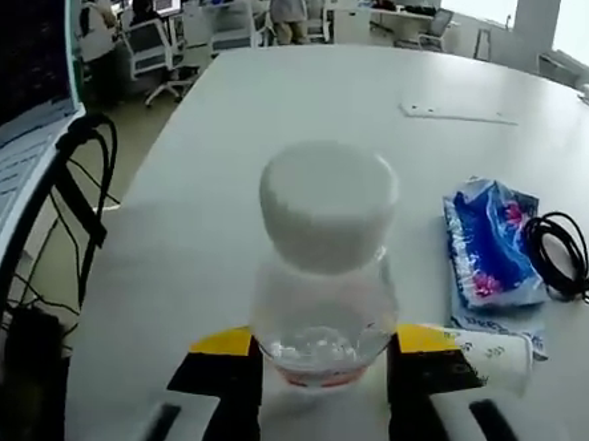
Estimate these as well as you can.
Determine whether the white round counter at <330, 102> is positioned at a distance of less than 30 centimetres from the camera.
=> nope
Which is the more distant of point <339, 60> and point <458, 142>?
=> point <339, 60>
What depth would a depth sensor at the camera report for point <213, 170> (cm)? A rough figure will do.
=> roughly 36 centimetres
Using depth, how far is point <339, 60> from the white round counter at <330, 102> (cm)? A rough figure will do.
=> roughly 32 centimetres
